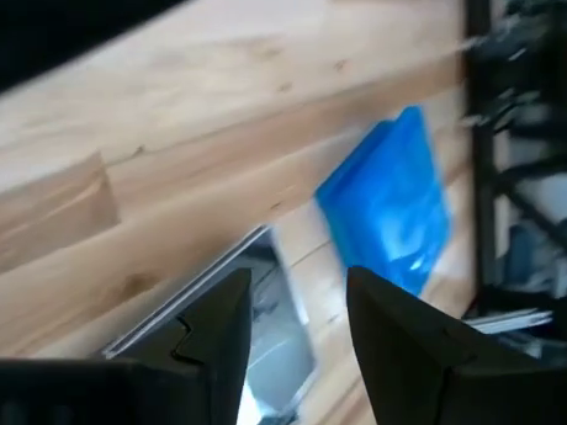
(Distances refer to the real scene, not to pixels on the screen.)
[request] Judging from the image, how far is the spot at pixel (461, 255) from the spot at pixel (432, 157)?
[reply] 276 millimetres
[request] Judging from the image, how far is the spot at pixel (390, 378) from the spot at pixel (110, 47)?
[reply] 207 millimetres
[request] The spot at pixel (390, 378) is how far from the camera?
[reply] 79 millimetres
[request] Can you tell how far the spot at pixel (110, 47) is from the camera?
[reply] 206 millimetres
